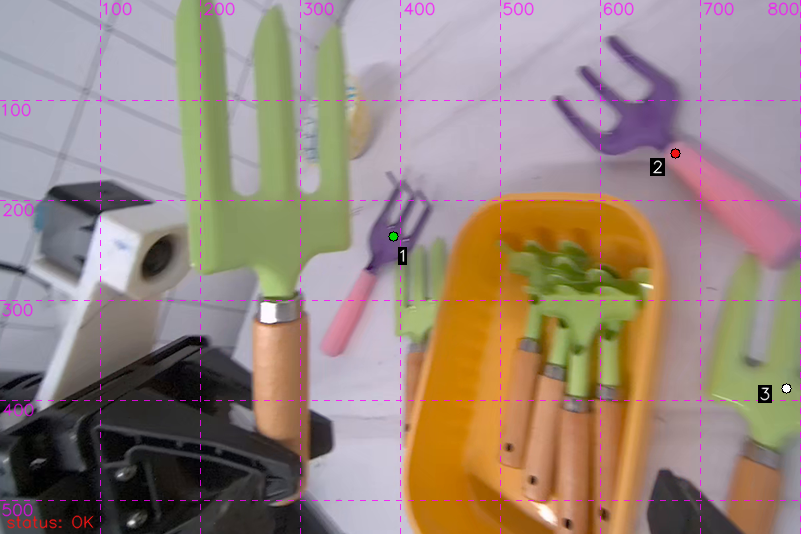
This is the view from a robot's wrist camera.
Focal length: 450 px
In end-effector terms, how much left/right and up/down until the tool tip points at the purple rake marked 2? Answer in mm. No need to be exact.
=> 148 millimetres to the right, 4 millimetres up.
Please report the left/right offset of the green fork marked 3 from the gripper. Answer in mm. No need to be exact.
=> 178 millimetres to the right.
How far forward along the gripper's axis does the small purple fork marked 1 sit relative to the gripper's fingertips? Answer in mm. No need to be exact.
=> Approximately 405 millimetres.
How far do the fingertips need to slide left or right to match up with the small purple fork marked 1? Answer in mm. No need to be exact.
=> 84 millimetres to the left.
